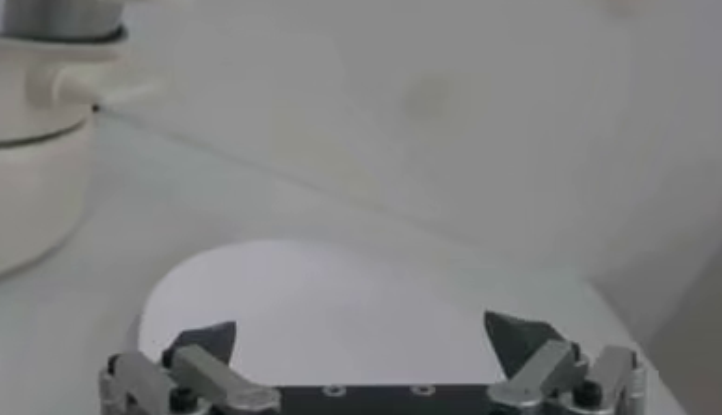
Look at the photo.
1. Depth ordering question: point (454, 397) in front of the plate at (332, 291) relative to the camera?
Yes.
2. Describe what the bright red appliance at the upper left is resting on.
It's off-white, not red, and rests on a pale surface
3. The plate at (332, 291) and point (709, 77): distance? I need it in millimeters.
471 mm.
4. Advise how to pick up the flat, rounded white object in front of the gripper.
Grip it by its edge and keep it level
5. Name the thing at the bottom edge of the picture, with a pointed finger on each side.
A robot gripper
